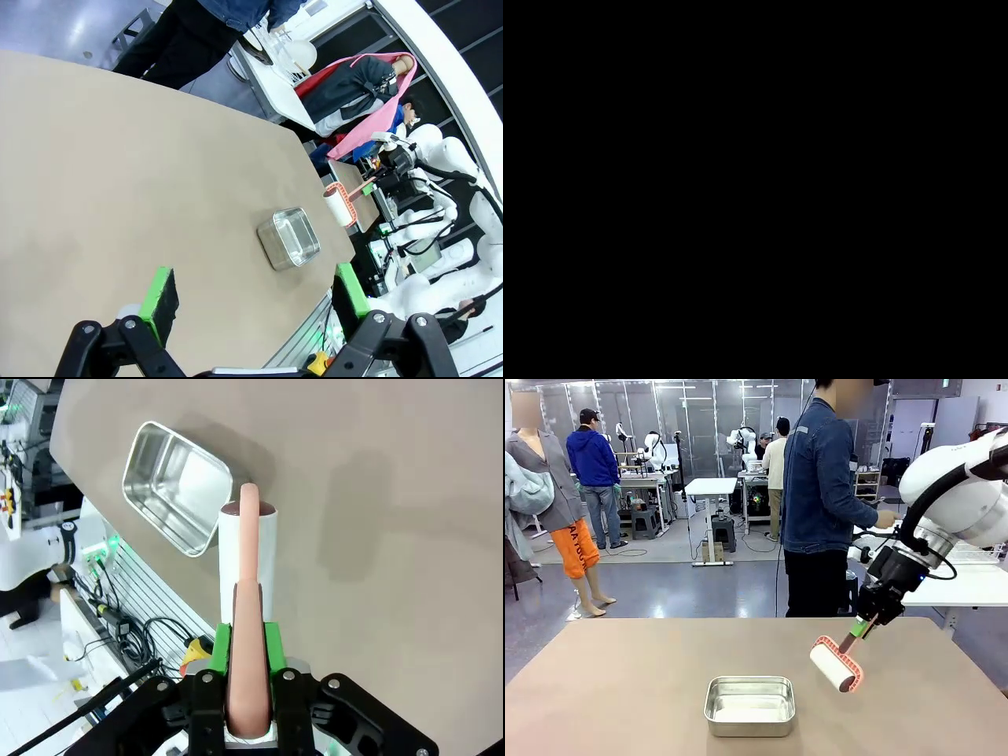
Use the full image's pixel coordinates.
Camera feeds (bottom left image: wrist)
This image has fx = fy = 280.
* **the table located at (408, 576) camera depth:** 11 inches
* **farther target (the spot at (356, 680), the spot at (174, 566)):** the spot at (174, 566)
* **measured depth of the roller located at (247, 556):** 7 inches
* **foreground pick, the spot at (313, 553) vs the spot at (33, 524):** the spot at (313, 553)
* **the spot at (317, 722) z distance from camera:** 4 inches
